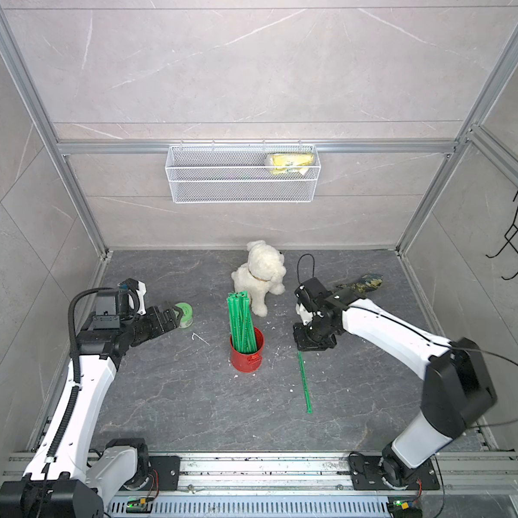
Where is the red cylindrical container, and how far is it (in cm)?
(246, 362), 85.3 cm
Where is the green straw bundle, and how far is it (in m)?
(244, 337), 0.863 m
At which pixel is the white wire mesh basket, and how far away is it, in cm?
(285, 173), 90.9 cm
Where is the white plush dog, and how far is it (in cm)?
(263, 274), 94.5 cm
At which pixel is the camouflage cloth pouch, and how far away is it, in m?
(368, 282), 1.073 m
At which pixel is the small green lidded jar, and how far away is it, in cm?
(187, 316), 99.1 cm
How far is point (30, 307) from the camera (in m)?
0.855
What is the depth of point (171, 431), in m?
0.817
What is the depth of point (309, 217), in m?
1.158
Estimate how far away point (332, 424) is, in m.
0.826
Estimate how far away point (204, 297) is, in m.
1.093
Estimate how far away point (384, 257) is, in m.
1.212
